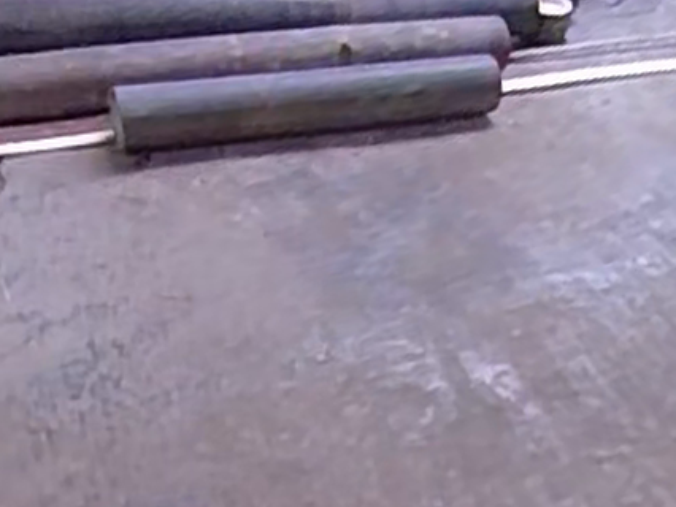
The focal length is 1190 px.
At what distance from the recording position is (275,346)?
1.03 m

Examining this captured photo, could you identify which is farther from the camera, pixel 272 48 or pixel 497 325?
pixel 272 48

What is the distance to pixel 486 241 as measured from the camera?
120.5 centimetres

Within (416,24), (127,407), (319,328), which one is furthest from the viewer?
(416,24)

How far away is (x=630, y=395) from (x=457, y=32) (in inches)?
22.70

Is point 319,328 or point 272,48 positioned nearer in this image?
point 319,328

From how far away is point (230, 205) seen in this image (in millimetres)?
1197

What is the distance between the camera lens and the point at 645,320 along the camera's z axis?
1.12 m

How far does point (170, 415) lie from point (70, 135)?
1.517 feet

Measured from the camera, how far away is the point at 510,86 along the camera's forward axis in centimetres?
146.6

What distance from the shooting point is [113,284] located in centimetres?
109.2

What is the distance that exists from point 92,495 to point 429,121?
68.0 cm

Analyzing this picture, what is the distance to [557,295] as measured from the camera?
3.754ft

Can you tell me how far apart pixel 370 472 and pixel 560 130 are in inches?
25.48

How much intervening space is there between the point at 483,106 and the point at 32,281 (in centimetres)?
58.9

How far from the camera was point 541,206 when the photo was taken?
126.6 cm

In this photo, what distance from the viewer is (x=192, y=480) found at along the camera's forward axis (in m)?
0.89

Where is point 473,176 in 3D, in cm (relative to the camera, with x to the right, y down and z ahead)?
(14.9, -8.5, 131.8)

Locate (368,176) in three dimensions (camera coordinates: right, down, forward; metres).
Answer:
(0.033, -0.084, 1.299)

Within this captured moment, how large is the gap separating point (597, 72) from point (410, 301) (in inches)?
24.15

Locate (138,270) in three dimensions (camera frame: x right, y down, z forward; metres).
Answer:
(-0.186, 0.016, 1.109)

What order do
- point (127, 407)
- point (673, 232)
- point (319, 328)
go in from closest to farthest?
1. point (127, 407)
2. point (319, 328)
3. point (673, 232)
